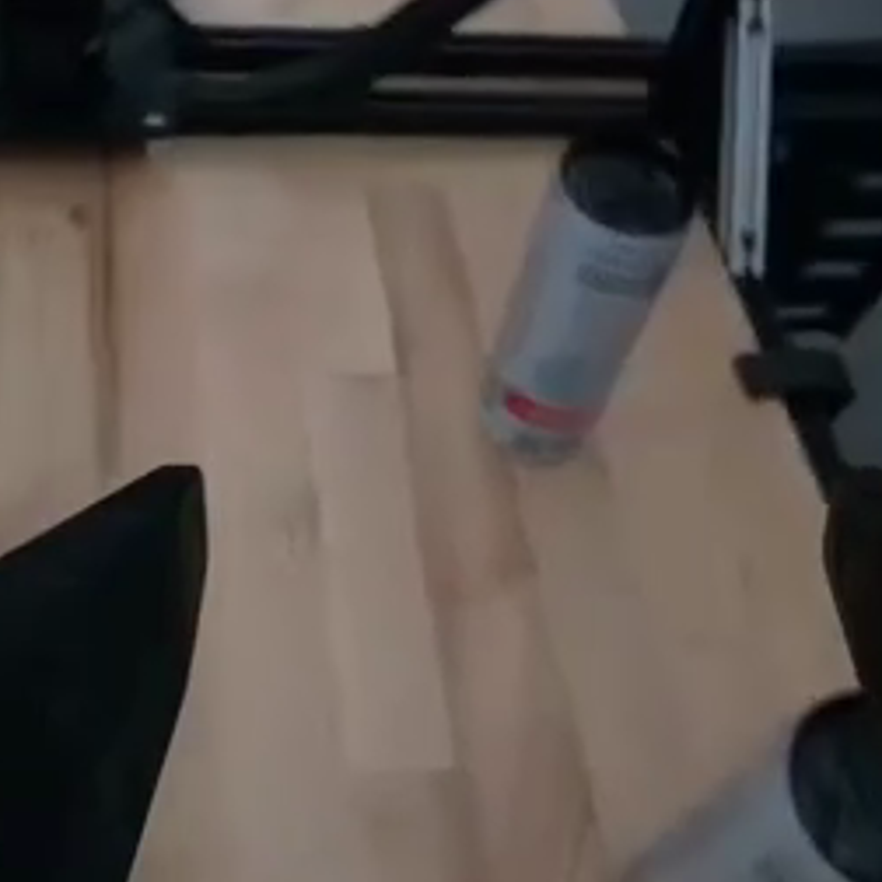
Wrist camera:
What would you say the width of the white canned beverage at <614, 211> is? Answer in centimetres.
5.1
